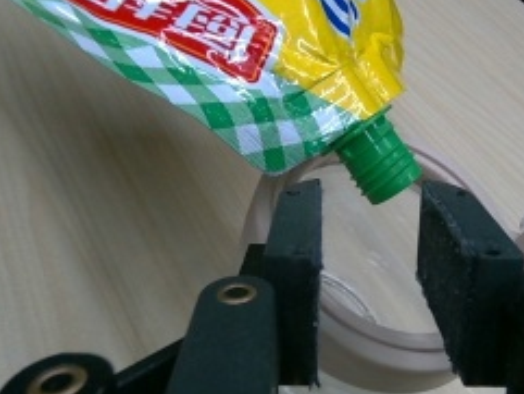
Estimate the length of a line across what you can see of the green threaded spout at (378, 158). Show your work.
Physical span: about 1.4 cm
Edge pixels: (353, 177), (403, 141)
Span in the image = sqrt((403 - 353)^2 + (177 - 141)^2) = 62 px
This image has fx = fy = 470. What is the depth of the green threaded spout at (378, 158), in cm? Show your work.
Distance = focal length * physical span / span in the image = 470 * 1.4 / 62 = 10.6 cm
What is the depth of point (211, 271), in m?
0.208
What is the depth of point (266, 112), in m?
0.109
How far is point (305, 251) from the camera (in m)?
0.076
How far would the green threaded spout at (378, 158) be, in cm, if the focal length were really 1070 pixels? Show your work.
Distance = focal length * physical span / span in the image = 1070 * 1.4 / 62 = 24.2 cm
